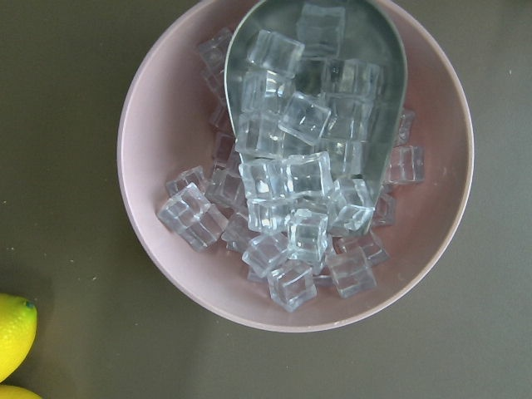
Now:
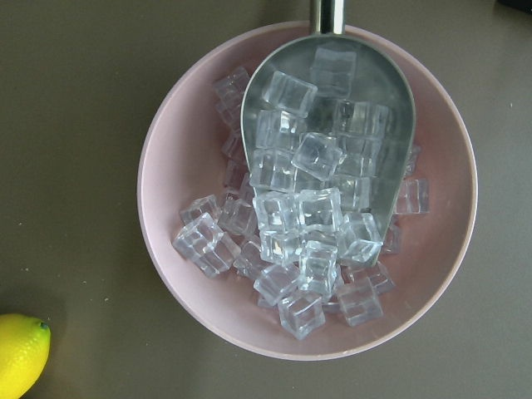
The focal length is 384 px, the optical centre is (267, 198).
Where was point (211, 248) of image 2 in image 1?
[197, 219]
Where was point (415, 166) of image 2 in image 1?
[409, 133]
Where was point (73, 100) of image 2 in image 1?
[55, 73]
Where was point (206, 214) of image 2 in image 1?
[192, 184]
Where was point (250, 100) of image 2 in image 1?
[234, 60]
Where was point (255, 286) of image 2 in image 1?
[244, 258]
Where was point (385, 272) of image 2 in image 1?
[379, 242]
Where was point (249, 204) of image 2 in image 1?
[237, 174]
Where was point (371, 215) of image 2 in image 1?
[362, 181]
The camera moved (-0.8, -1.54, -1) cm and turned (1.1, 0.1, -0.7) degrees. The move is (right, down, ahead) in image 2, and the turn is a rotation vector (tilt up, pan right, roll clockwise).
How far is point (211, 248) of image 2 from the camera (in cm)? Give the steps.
In image 1: (197, 219)
Lens distortion: small
With the camera's turn undone = (197, 219) rotated by (-1.1, -0.1, 0.7) degrees = (196, 226)
Parallax in y = 226 − 248 = -22 px
Pixels from centre = 226 − 198 = 28 px
Depth = (focal length × move down − pixels from centre × move ahead) / parallax = (384 × (-1.54) − 28 × (-1)) / (-22) = (-591.36 − (-28)) / (-22) = -563.36 / (-22) = 25.6 cm
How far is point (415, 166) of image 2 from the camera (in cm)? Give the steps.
In image 1: (409, 133)
Lens distortion: small
With the camera's turn undone = (409, 133) rotated by (-1.1, -0.1, 0.7) degrees = (409, 142)
Parallax in y = 142 − 166 = -24 px
Pixels from centre = 142 − 198 = -56 px
Depth = (focal length × move down − pixels from centre × move ahead) / parallax = (384 × (-1.54) − (-56) × (-1)) / (-24) = (-591.36 − 56) / (-24) = -647.36 / (-24) = 27.0 cm
